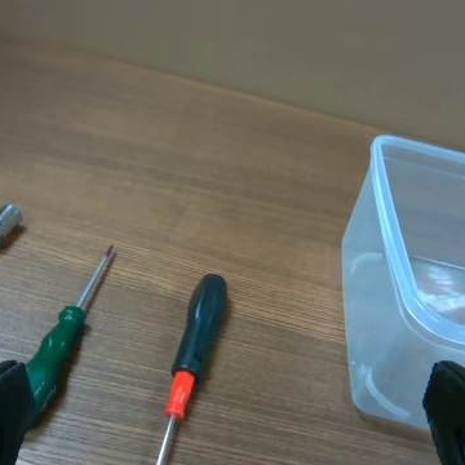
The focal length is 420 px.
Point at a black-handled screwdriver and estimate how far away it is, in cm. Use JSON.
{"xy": [209, 297], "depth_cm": 27.0}
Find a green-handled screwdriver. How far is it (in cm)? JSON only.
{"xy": [48, 362], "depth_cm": 22.1}
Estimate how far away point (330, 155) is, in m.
0.486
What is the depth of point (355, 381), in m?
0.249
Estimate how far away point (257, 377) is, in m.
0.250
